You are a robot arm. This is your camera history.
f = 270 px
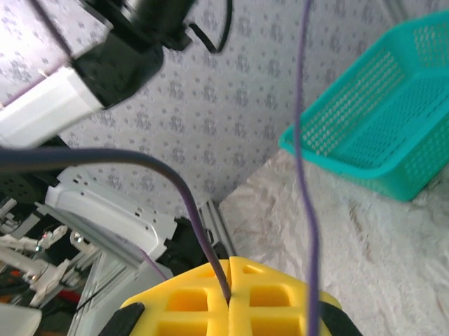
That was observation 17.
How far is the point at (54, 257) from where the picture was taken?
1.269 meters

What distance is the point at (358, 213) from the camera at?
0.422 meters

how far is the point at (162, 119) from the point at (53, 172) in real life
0.348 meters

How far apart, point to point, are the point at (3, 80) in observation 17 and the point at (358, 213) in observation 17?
0.779 meters

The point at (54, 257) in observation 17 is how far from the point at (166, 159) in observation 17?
0.941 meters

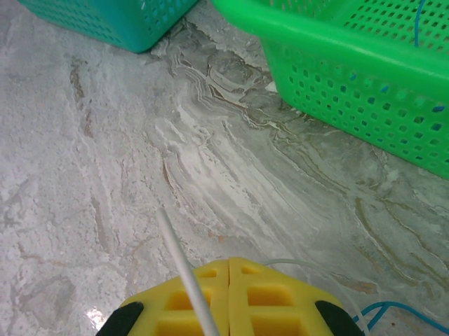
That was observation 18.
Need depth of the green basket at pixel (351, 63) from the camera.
0.097 meters

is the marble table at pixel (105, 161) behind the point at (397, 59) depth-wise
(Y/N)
Y

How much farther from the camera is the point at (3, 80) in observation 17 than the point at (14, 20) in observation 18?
0.253 meters

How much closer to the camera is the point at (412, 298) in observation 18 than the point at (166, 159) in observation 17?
0.605 meters

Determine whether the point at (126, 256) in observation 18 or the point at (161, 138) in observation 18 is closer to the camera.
The point at (126, 256) in observation 18

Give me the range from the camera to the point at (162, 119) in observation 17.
0.705 meters

